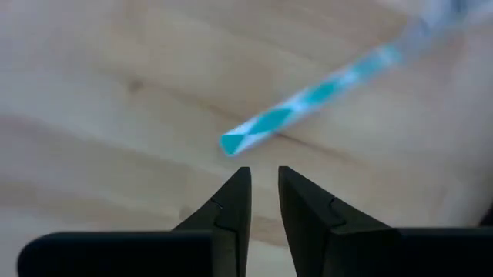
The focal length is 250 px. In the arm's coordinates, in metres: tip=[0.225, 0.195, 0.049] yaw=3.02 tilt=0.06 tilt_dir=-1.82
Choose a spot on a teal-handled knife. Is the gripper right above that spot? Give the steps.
Teal-handled knife: pixel (309, 104)
Where the gripper would land: (262, 141)
Gap right in the picture ≈ 0.029 m
Gap up in the picture ≈ 0.023 m
Picture right, in the arm's axes = (cos(yaw), sin(yaw)) = (cos(3.02), sin(3.02)) = (-0.993, 0.121)
Picture up, in the arm's axes = (-sin(yaw), cos(yaw)) = (-0.121, -0.993)
Move = gap right × picture right + gap up × picture up = 0.029 × (-0.993, 0.121) + 0.023 × (-0.121, -0.993) = (-0.032, -0.019) m
Goal = tip + move = (0.225, 0.195) + (-0.032, -0.019) = (0.193, 0.176) m
Distance to move = √((-0.032)² + (-0.019)²) = 0.037 m
Lined up (within 0.02 m)? 0.037 ≥ 0.02, so no
